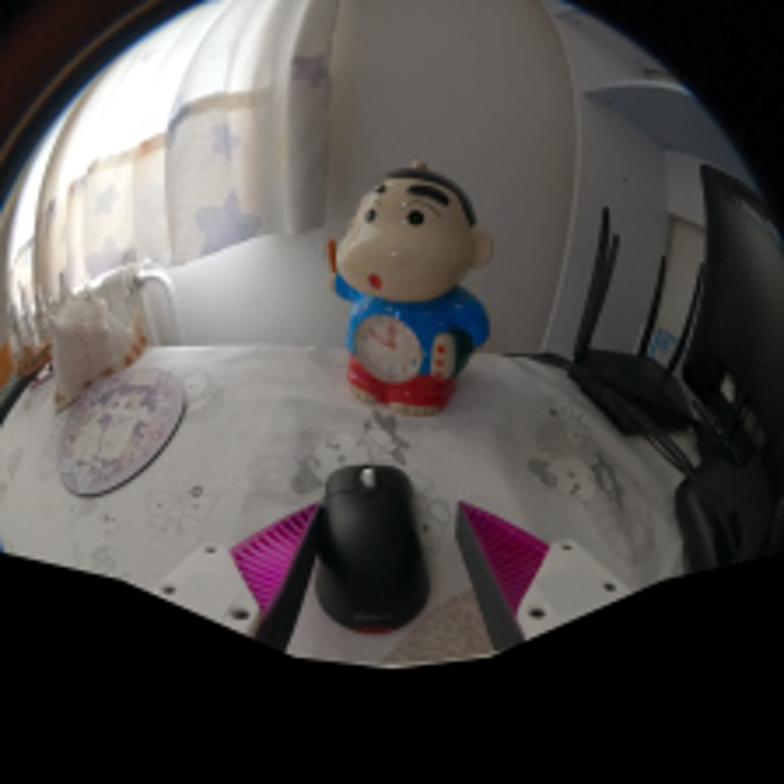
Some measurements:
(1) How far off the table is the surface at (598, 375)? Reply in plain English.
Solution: Its height is 3.5 cm.
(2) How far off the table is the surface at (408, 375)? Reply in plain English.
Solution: It's 4.5 cm up.
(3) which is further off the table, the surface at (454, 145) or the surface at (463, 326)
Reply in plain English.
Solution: It's the surface at (454, 145).
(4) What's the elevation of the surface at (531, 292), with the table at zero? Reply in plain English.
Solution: It's 3.6 cm up.
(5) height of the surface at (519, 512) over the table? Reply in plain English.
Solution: It's 0.0 cm up.
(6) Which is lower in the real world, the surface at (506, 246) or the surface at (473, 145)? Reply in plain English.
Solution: The surface at (506, 246) is lower.
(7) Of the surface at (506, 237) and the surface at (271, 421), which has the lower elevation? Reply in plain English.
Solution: The surface at (271, 421) is lower.
